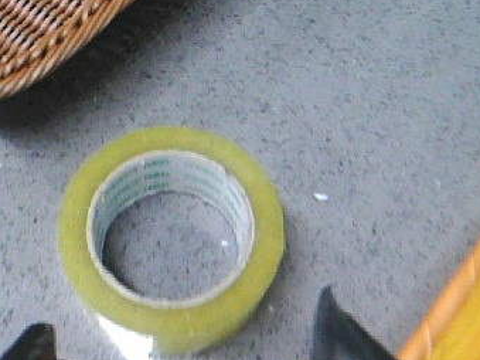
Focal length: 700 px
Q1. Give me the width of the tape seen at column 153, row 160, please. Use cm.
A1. That'd be about 10.9 cm.

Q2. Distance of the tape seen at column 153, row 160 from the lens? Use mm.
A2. Depth: 359 mm.

